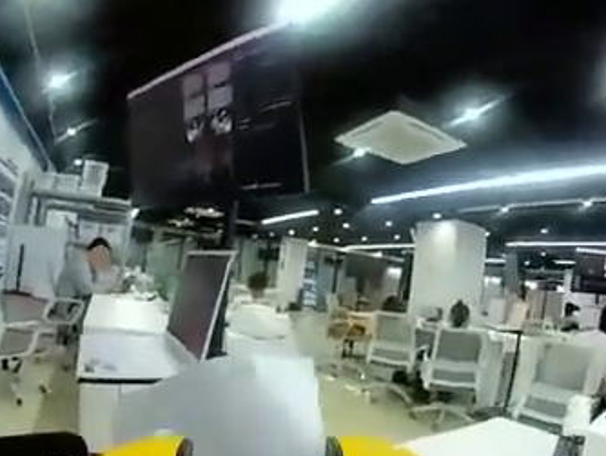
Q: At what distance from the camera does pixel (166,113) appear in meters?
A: ~0.88 meters
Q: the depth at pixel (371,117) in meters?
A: ~3.29 meters
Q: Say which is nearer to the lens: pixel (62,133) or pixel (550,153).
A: Pixel (550,153)
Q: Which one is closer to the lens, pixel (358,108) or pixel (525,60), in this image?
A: Pixel (525,60)
